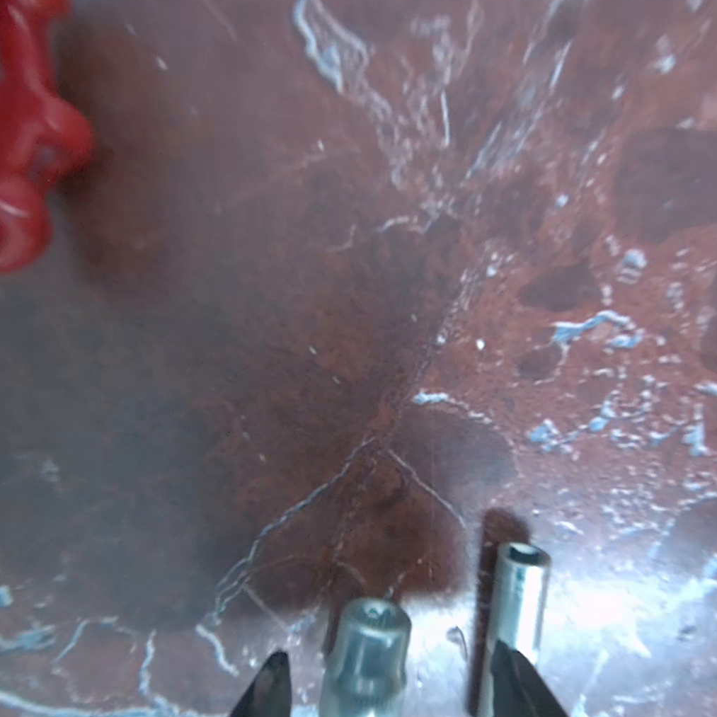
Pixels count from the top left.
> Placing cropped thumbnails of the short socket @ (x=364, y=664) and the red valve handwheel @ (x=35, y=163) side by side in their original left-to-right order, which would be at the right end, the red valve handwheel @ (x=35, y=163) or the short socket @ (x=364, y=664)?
The short socket.
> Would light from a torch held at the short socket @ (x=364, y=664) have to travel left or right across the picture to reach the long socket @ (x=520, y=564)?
Right.
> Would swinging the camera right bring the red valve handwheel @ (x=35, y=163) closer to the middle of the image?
No.
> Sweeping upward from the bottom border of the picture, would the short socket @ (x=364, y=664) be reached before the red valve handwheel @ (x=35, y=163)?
Yes.
